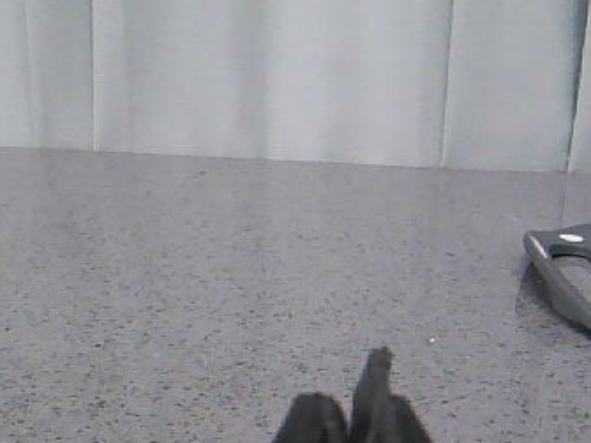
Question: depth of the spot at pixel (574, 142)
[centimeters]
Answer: approximately 77.7 cm

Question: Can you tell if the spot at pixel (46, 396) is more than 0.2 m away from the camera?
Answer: yes

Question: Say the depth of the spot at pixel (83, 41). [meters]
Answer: approximately 0.782 m

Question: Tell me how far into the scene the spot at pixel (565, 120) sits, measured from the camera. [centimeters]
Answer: approximately 77.5 cm

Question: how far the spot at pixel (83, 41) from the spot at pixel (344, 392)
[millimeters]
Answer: approximately 519 mm

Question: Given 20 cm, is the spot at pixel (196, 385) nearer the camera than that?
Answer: no

